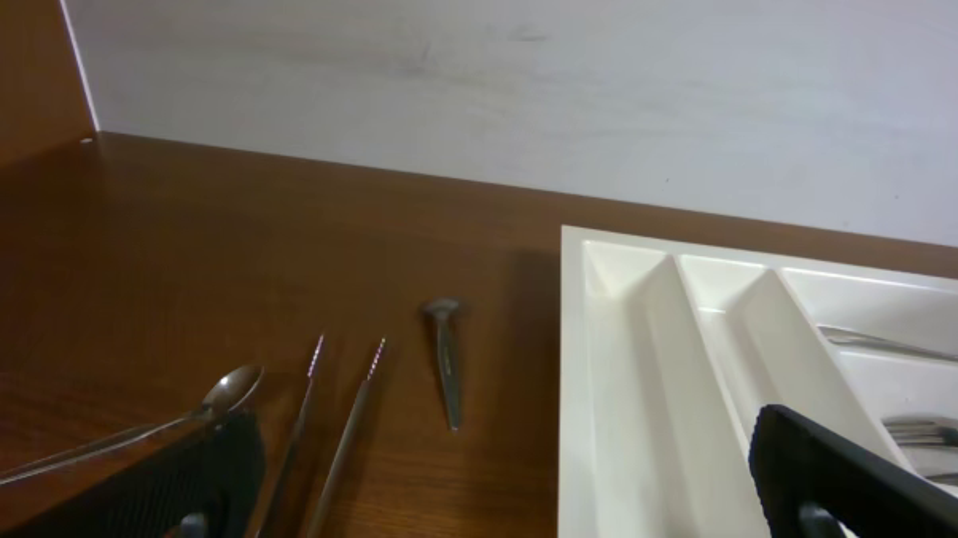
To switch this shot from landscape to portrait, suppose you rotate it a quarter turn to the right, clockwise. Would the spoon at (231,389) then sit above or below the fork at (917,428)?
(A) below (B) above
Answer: (B)
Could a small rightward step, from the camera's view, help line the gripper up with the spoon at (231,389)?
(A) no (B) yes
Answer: (A)
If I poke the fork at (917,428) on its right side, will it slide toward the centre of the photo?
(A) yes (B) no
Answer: (A)
